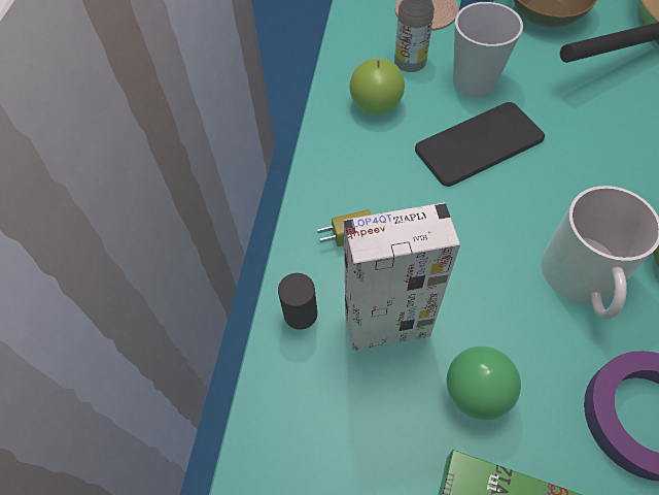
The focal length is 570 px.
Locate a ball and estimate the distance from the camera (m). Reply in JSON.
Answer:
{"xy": [483, 383], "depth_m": 0.494}

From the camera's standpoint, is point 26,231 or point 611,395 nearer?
point 611,395

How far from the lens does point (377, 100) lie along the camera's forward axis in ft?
2.30

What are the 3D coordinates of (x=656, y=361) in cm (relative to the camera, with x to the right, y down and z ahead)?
(31.1, 10.8, 54.1)

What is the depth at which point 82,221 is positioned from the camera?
30.02 inches

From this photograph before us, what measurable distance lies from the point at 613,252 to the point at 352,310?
0.32 m

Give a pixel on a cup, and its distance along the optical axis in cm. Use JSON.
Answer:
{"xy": [483, 59], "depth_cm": 69.0}

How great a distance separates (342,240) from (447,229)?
21.2cm

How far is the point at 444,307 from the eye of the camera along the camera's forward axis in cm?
60.2

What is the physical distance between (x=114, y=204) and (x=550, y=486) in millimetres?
677

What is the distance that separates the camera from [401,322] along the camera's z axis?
0.54 meters

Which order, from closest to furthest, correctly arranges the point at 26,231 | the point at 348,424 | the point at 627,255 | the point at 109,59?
the point at 348,424
the point at 627,255
the point at 26,231
the point at 109,59

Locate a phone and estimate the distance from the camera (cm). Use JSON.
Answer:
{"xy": [479, 143], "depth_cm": 70.4}

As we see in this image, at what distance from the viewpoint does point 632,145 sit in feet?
2.31

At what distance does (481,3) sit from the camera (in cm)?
70.9

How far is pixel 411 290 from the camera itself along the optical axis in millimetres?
481

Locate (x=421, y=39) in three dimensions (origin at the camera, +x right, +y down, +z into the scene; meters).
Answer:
(0.120, -0.270, 0.738)

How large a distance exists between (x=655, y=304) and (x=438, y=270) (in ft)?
0.96

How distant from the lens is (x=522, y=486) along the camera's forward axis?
47.6 centimetres

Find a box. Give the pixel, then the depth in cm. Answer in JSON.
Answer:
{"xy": [396, 273], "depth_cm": 45.0}

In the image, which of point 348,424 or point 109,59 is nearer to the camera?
point 348,424
